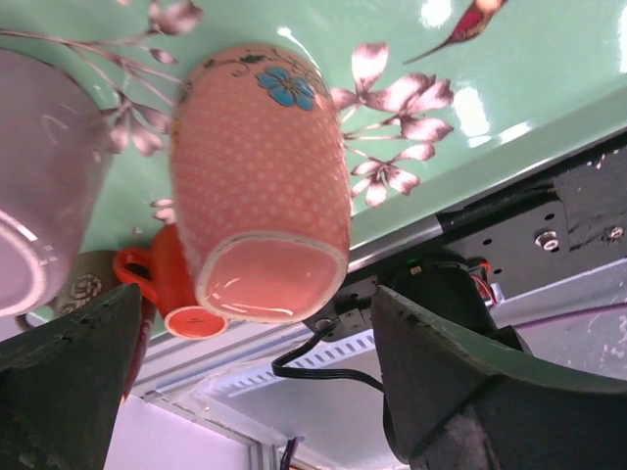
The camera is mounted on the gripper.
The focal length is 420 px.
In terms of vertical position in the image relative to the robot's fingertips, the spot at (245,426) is further down.
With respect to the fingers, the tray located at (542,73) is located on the right.
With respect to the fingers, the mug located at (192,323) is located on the left.
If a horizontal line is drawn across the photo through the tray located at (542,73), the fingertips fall below it.
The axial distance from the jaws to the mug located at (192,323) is 4.1 centimeters.
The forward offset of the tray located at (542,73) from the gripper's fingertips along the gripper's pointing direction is 11.5 centimeters.
